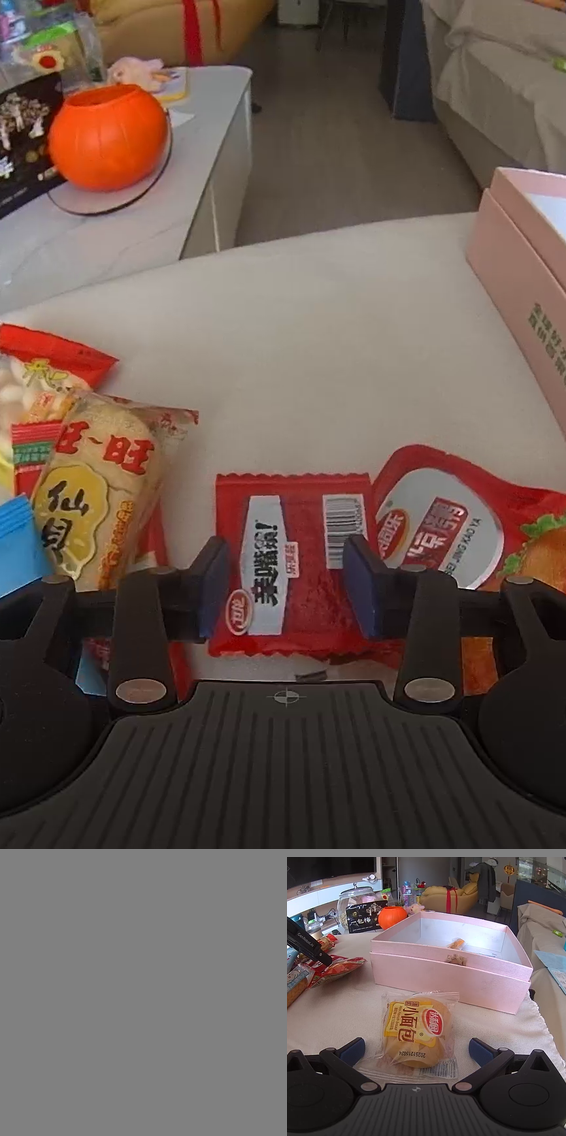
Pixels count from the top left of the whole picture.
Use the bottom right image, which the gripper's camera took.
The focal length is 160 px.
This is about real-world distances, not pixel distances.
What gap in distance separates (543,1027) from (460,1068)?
0.12m

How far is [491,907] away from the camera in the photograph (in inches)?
133.13

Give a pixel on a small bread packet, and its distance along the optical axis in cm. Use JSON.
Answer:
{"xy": [416, 1026], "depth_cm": 12.1}

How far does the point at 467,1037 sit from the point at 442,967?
3.12 inches

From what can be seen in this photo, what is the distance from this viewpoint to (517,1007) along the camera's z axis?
0.562 feet

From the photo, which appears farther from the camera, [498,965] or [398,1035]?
[498,965]

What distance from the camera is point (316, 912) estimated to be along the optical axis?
1545 mm

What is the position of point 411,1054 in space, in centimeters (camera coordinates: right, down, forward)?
(-1.0, 4.1, 10.9)

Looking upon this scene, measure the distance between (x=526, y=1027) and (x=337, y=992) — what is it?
25.3cm

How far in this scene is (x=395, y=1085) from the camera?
5.3 centimetres

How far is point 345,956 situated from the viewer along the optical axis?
0.956 feet

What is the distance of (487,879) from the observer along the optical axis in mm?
1364

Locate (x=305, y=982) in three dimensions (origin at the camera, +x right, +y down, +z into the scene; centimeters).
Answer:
(-19.5, -2.5, 20.4)

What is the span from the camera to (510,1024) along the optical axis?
0.542 ft

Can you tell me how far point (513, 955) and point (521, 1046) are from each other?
152 millimetres

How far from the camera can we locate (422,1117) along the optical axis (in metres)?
0.04

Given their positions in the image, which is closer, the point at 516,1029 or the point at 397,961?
the point at 516,1029

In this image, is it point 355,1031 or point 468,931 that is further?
point 468,931

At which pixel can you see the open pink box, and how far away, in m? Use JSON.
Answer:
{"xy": [449, 977], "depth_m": 0.181}
